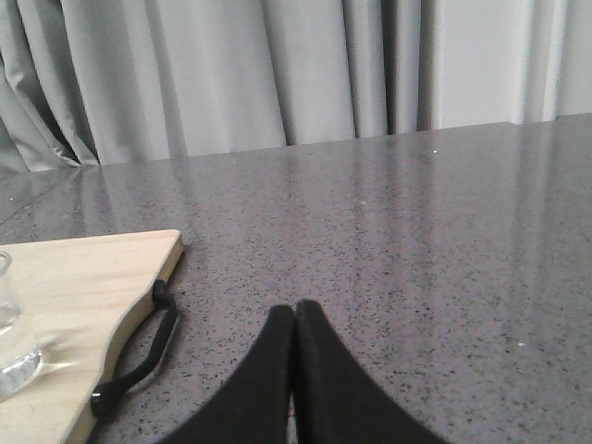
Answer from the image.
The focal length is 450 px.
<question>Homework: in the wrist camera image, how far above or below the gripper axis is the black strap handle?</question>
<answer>8.7 cm down.</answer>
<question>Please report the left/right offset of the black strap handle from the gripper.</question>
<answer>9.2 cm left, more or less.</answer>
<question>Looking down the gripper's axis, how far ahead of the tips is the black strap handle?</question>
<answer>About 7.7 cm along the axis.</answer>
